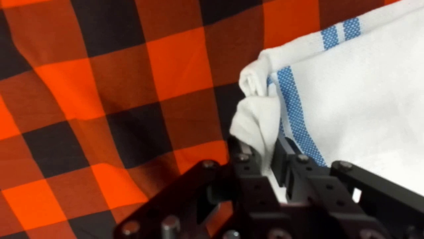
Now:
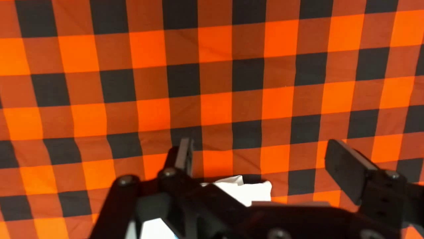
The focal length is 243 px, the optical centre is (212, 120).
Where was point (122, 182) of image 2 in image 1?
on the gripper
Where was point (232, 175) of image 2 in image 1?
out of view
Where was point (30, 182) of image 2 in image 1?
[80, 90]
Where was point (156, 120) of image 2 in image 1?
out of view
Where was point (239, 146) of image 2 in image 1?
out of view
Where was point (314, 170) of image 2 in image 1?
out of view
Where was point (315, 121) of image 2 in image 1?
out of view
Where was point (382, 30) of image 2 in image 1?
out of view
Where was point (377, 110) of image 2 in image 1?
out of view
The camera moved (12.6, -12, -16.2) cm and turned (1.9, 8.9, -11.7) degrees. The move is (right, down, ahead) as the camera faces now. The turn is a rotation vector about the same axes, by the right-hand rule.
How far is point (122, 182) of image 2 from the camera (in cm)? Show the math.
Match in image 1: it moves with the camera, so can't triangulate
Depth ≈ 10.3 cm
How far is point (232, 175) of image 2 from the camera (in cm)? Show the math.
Match in image 1: out of view, so can't triangulate
Depth ≈ 34.0 cm
